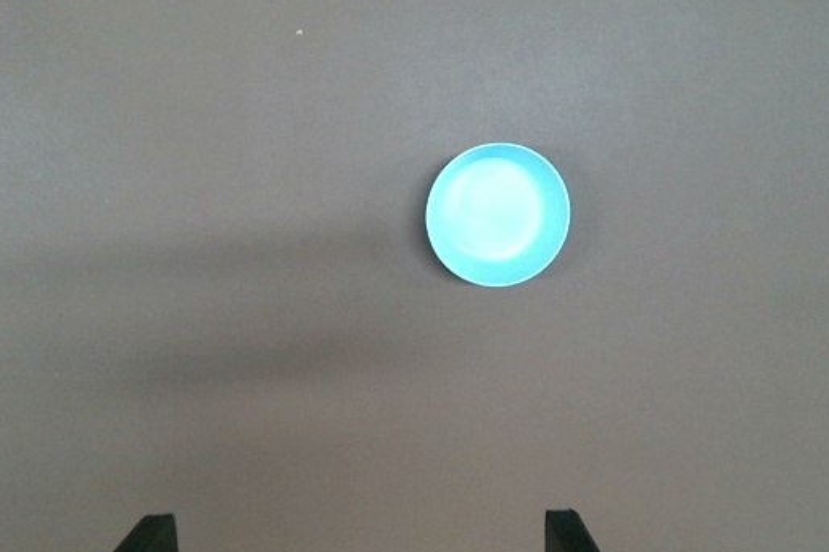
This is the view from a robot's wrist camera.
The left/right displacement of the blue bowl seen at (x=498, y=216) relative to the tool tip is 9.9 cm to the right.
Measured along the approach axis, the fingertips are short of the blue bowl by 40.1 cm.
For the fingers to point right at the blue bowl, the wrist-cam view says move up.
